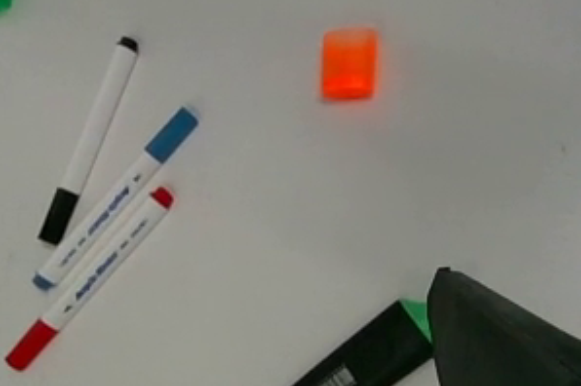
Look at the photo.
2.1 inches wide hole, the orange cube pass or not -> yep
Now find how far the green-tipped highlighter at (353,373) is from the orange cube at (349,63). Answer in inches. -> Roughly 5.7 inches in a straight line.
